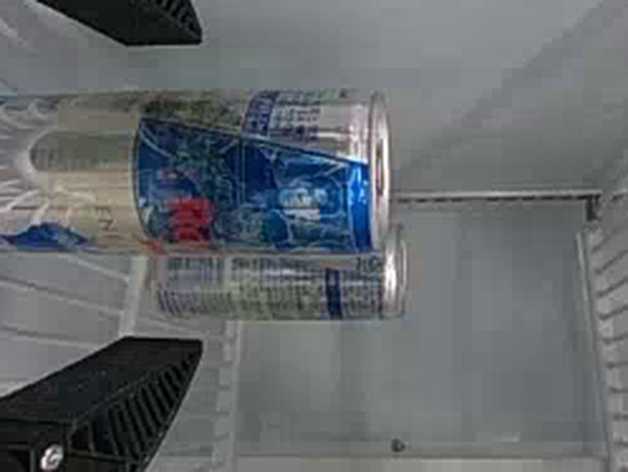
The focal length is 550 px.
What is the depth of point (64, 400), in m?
0.12
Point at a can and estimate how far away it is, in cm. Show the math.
Pixel: (155, 172)
Endpoints: (167, 94), (167, 251)
Size in the image = 251 - 94 = 157 px
True size ≈ 4.8 cm
Depth = focal length * true size / size in the image = 550 * 4.8 / 157 = 16.8 cm
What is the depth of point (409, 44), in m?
0.25
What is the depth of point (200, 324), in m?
0.38
